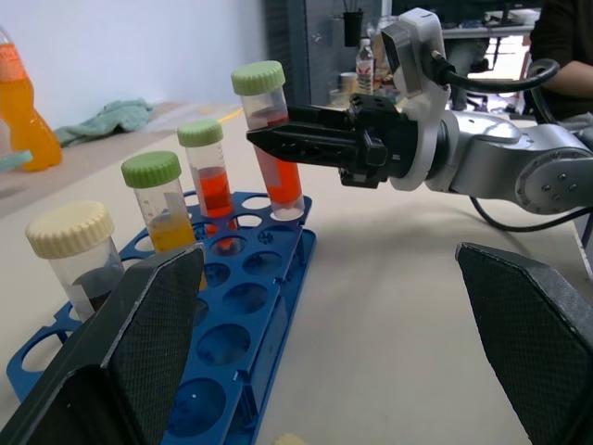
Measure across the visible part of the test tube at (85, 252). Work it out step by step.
Actual size ≈ 3.1 cm
Endpoints: (55, 273), (110, 235)
Apparent size = √((110 − 55)² + (273 − 235)²) = 67 px
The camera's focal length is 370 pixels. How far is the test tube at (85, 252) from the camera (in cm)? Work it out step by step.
Depth = focal length × actual size / apparent size = 370 × 3.1 / 67 = 17.1 cm
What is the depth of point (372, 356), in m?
0.227
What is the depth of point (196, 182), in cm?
30.2
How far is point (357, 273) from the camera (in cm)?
29.7
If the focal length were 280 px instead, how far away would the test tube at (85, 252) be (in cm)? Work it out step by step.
Depth = focal length × actual size / apparent size = 280 × 3.1 / 67 = 13.0 cm
